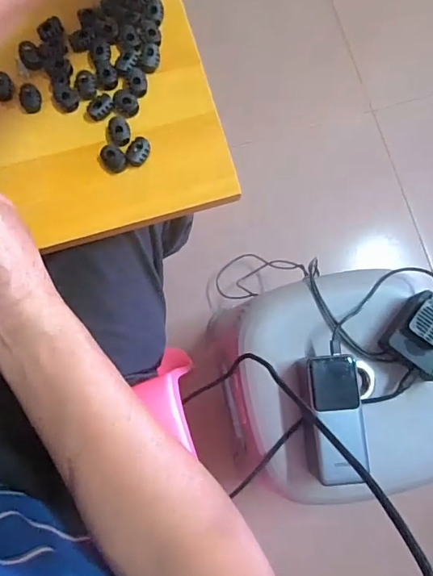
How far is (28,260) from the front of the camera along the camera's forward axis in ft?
0.87

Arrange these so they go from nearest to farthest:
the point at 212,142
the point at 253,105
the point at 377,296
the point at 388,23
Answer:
the point at 212,142, the point at 377,296, the point at 253,105, the point at 388,23

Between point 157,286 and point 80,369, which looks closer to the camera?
point 80,369

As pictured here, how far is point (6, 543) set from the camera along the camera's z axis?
282 mm

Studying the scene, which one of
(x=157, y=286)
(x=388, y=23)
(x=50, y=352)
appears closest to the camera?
(x=50, y=352)

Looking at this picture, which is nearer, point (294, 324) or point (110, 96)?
point (110, 96)

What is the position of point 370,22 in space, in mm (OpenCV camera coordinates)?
(424, -733, 1246)

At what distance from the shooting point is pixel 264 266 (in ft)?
2.74

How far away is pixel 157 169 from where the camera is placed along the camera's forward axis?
1.197ft

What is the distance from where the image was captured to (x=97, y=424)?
270mm

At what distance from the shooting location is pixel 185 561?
26.3 centimetres

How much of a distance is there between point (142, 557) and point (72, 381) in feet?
0.36

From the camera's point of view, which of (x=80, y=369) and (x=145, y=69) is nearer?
(x=80, y=369)

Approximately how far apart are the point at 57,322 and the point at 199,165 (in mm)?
172

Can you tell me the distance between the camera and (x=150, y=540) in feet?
0.87

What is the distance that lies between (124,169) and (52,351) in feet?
0.54

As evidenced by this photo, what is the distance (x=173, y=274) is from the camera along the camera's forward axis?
91.6cm

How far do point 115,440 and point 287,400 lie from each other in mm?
284

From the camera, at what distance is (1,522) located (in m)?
0.30

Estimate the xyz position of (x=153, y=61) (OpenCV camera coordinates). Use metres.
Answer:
(-0.052, -0.188, 0.376)

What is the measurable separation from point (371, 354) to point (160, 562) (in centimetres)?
34.8

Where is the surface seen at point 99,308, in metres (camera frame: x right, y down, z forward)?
(-0.099, 0.018, 0.385)

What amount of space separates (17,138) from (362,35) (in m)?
1.22
